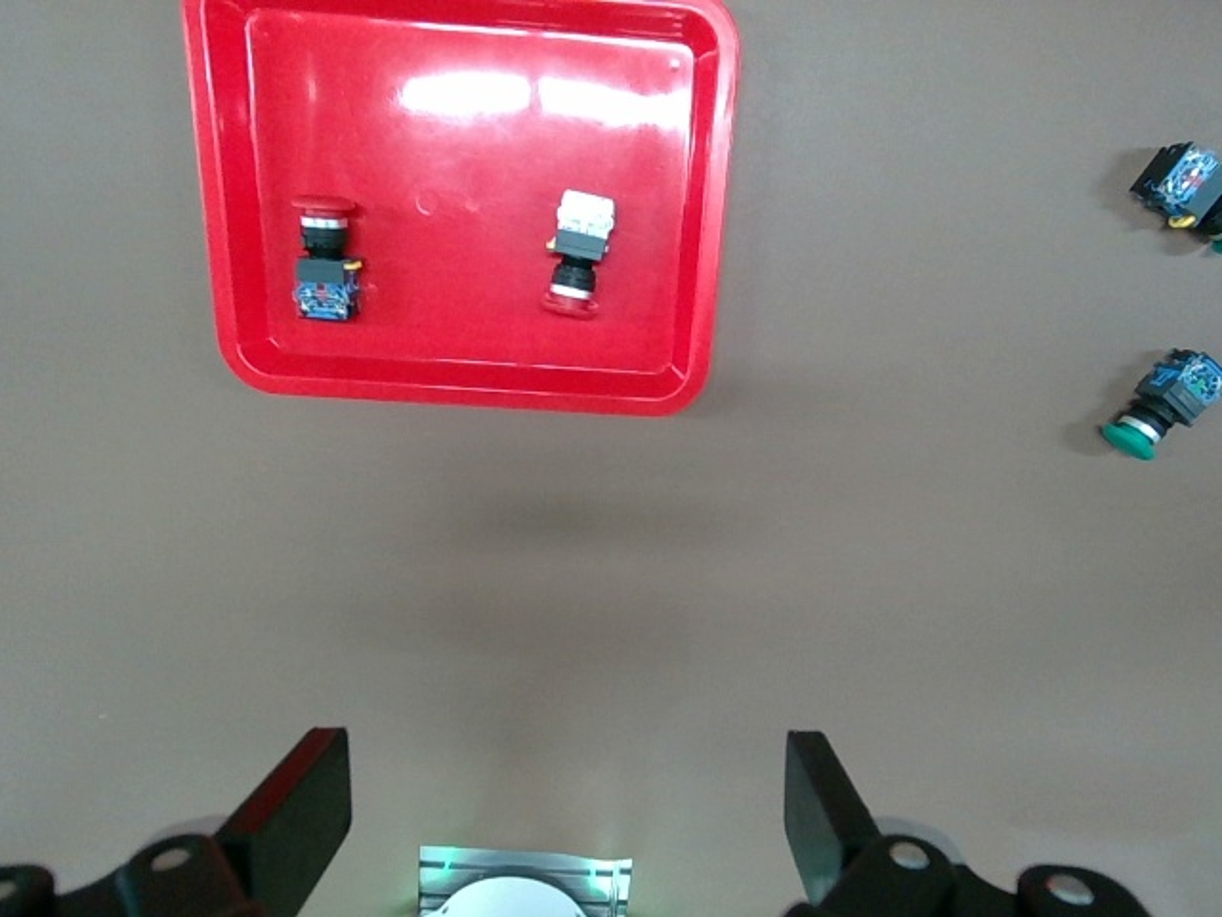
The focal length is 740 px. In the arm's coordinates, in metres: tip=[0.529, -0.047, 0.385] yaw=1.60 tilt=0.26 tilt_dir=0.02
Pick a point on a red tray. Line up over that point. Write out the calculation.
Red tray: pixel (451, 115)
Going straight down, the gripper lands at: (601, 366)
Error right in the picture ~ -0.093 m
Error up in the picture ~ 0.168 m
Picture right, in the arm's axes = (cos(yaw), sin(yaw)) = (cos(1.60), sin(1.60)) = (-0.029, 1.000)
Picture up, in the arm's axes = (-sin(yaw), cos(yaw)) = (-1.000, -0.029)
Move = error right * picture right + error up * picture up = -0.093 * (-0.029, 1.000) + 0.168 * (-1.000, -0.029) = (-0.165, -0.098) m
Target = tip + move = (0.529, -0.047) + (-0.165, -0.098) = (0.364, -0.145) m
Distance to move = sqrt((-0.165)**2 + (-0.098)**2) = 0.192 m
Lined up before the move (within 0.02 m)? 0.192 >= 0.02, so no
